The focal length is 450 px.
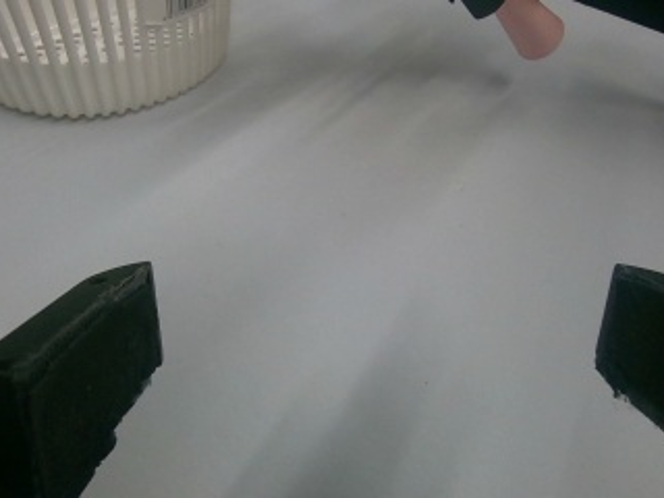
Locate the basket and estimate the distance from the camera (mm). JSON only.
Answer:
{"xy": [73, 52], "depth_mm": 197}

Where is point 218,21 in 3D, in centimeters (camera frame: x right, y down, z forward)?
(-6.1, -12.4, 24.5)

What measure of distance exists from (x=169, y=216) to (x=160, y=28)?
0.09 metres

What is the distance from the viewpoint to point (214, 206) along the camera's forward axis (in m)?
0.21

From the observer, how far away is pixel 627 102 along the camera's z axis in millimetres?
348

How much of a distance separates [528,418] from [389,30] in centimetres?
30.9

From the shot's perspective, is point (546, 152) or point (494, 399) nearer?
point (494, 399)

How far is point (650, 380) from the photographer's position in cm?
7.4

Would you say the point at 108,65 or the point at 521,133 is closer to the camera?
the point at 108,65

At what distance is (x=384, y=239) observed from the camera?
21.1 centimetres

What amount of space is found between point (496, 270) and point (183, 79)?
191mm

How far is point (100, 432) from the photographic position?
6.9cm

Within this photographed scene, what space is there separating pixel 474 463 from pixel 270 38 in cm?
29.1

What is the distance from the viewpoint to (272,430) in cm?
14.7

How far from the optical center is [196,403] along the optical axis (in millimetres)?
148

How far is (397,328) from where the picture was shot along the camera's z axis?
0.18 meters

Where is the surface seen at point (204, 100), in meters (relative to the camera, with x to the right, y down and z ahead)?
(-0.072, -0.084, 0.256)

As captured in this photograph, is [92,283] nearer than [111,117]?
Yes
